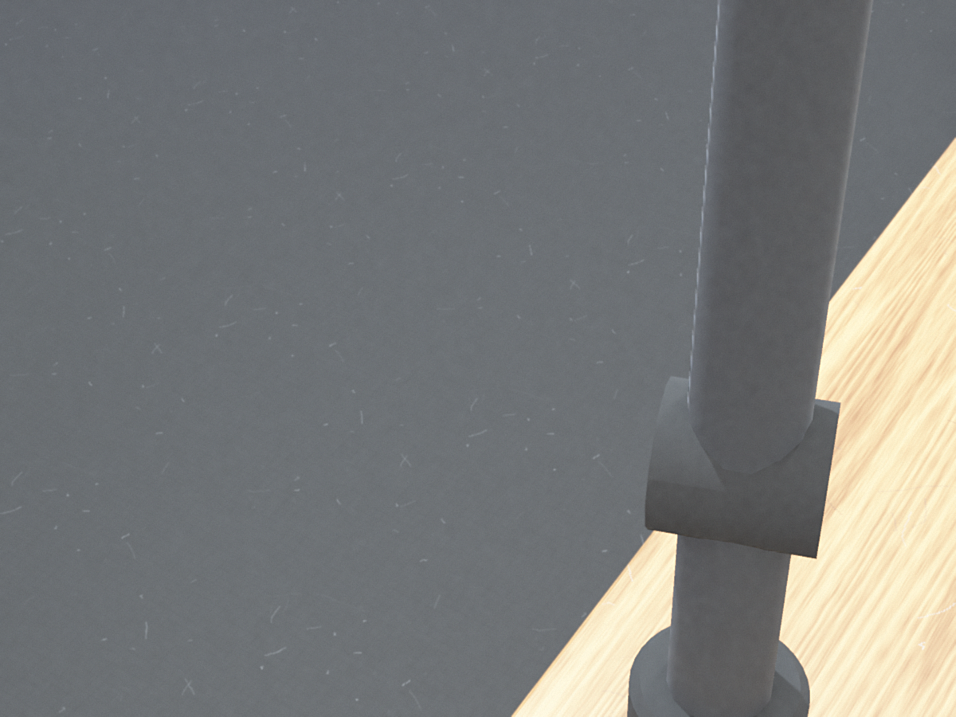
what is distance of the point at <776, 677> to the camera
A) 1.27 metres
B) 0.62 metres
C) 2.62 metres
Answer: B) 0.62 metres
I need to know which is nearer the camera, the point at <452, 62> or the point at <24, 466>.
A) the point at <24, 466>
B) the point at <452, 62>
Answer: A) the point at <24, 466>
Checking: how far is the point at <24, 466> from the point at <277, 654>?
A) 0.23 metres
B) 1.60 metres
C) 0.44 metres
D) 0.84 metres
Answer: C) 0.44 metres
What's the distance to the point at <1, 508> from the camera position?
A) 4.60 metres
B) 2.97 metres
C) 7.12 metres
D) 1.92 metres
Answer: D) 1.92 metres
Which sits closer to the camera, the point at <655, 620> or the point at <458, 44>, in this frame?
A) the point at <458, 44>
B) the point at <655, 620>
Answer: B) the point at <655, 620>
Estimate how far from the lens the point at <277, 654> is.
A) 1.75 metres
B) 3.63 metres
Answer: A) 1.75 metres
